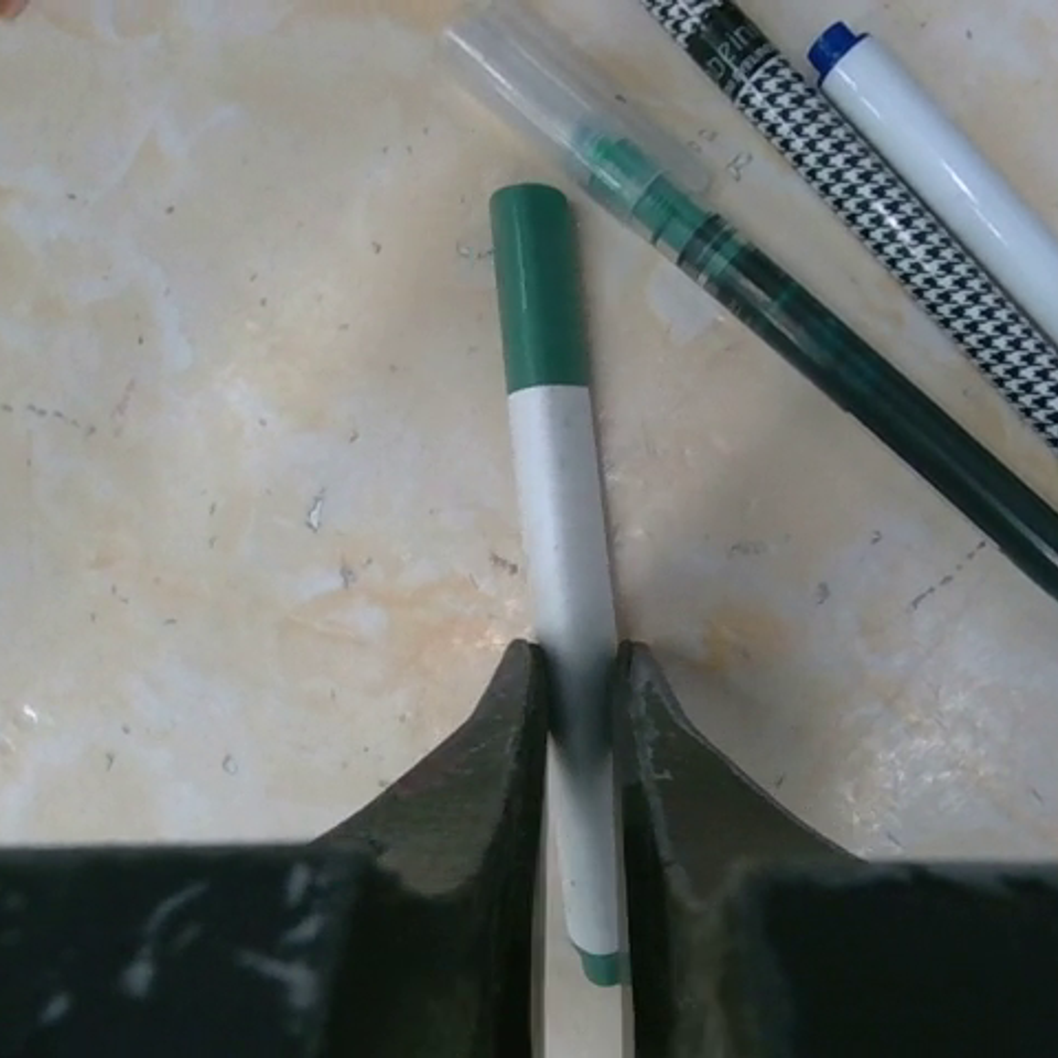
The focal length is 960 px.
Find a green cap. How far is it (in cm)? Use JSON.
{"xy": [534, 225], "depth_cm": 14.3}
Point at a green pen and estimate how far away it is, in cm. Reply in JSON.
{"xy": [534, 78], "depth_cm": 14.5}
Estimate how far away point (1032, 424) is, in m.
0.14
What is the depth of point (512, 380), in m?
0.15
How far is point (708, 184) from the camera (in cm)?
14.6
